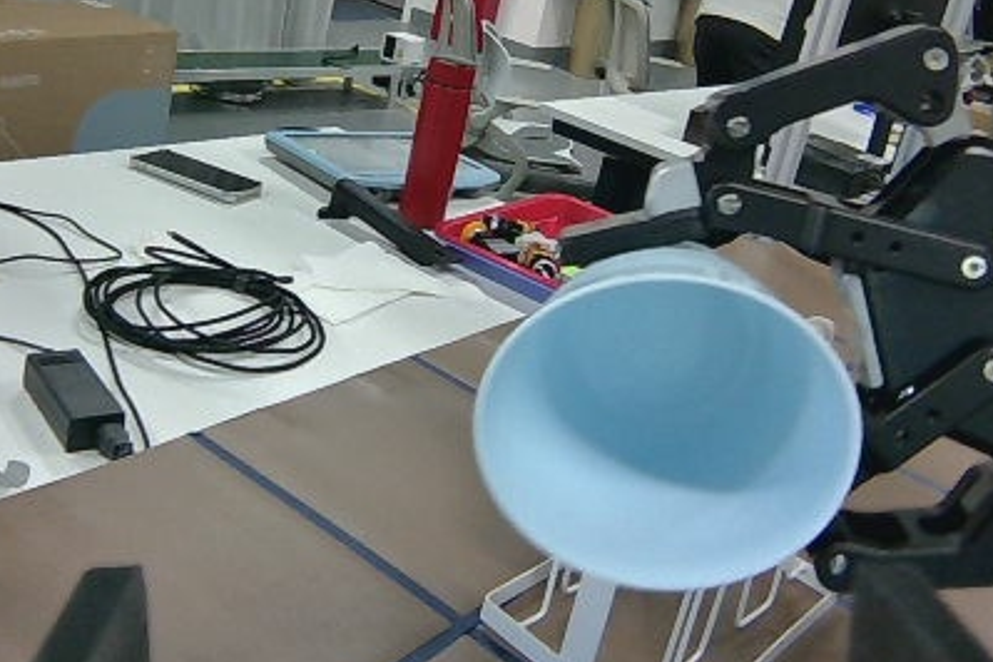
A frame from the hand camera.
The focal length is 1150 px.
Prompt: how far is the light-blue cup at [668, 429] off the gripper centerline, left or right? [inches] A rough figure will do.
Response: 2 to the right

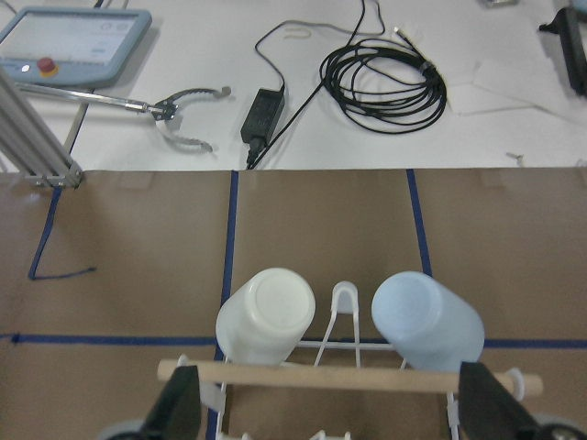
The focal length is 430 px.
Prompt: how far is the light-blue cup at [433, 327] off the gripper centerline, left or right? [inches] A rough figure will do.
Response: 4 to the right

